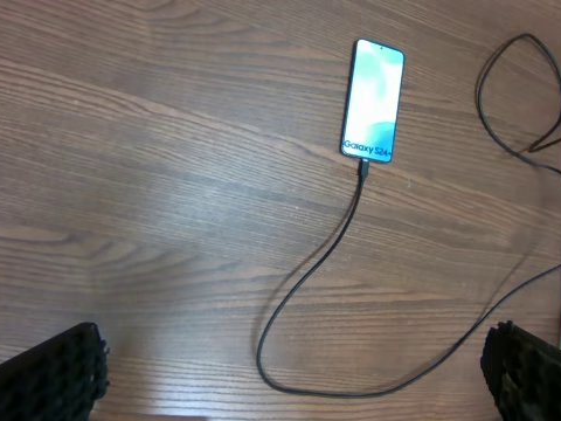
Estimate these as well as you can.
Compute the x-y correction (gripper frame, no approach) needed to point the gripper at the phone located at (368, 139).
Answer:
You'd move 4.2 inches to the right and 2.5 inches down.
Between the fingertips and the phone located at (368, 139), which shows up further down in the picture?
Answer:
In the picture, the fingertips appear further down.
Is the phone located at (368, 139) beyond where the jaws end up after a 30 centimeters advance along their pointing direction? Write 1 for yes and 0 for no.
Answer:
1
